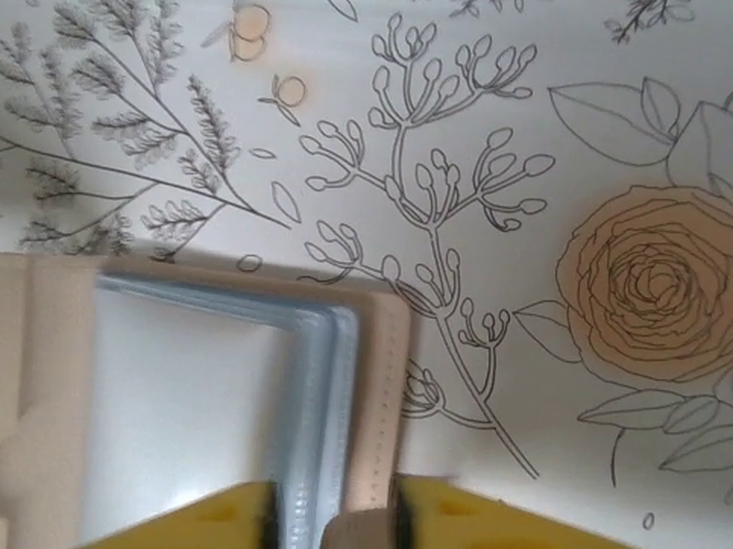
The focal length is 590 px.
> Can you tell how far the spot at pixel (x=710, y=486) is from the camera?
Roughly 11.7 centimetres.
> From the camera, how far is the spot at pixel (x=12, y=123)?
Roughly 16.1 centimetres.
> Which one is closer up, the spot at pixel (x=364, y=487) or the spot at pixel (x=67, y=173)?
The spot at pixel (x=364, y=487).
